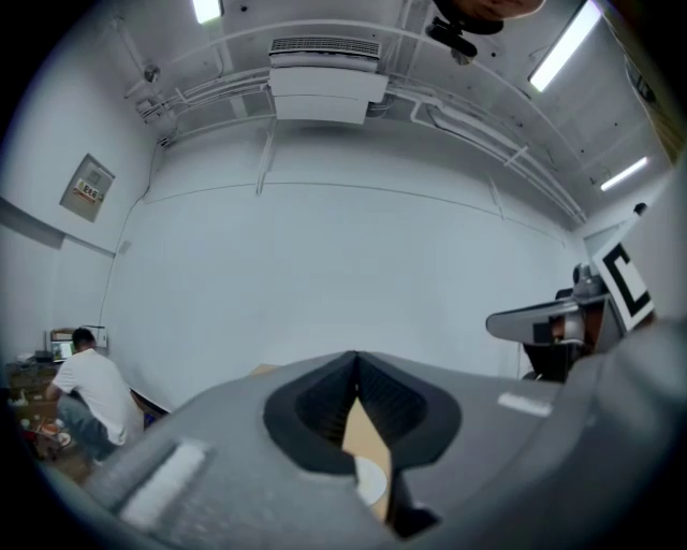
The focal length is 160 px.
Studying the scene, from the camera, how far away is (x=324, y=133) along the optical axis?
4.690 ft

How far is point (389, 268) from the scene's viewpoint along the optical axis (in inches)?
45.62

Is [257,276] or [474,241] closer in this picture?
[257,276]

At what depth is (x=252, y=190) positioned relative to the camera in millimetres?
1166

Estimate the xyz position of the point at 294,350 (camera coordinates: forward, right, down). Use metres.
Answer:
(0.944, -0.333, 0.487)

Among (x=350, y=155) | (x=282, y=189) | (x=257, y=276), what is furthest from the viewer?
(x=350, y=155)

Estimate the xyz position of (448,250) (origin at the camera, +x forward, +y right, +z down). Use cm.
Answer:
(127.4, 87.9, -20.2)

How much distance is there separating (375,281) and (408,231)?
1.733ft

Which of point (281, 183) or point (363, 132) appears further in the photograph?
point (363, 132)

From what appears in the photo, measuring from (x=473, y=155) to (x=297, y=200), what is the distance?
8.917ft

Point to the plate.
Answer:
[371, 480]

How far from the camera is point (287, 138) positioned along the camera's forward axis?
1.355 meters

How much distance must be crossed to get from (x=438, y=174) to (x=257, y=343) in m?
2.312

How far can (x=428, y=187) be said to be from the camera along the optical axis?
1427mm

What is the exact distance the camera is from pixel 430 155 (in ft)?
5.183

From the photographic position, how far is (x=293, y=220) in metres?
1.151

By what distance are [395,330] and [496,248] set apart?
1487mm

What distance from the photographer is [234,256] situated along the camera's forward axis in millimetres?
1028
